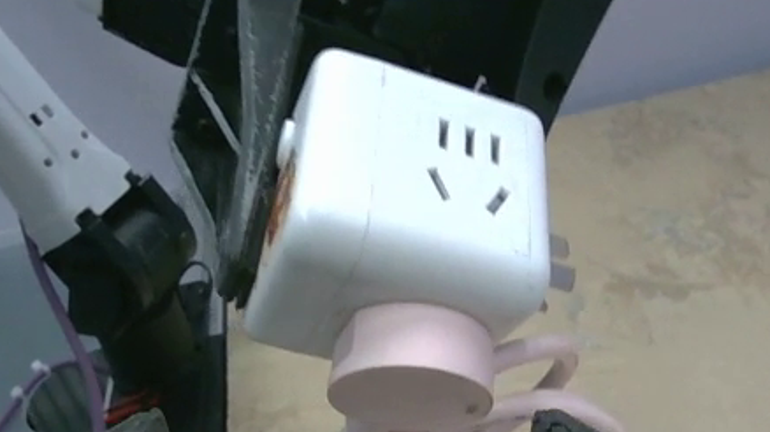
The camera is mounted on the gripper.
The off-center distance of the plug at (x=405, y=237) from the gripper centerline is 1.1 centimetres right.
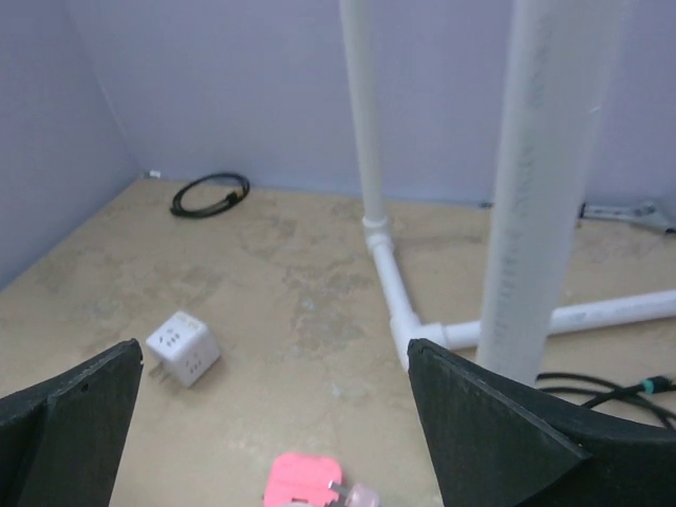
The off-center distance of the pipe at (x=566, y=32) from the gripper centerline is 7.2 centimetres right.
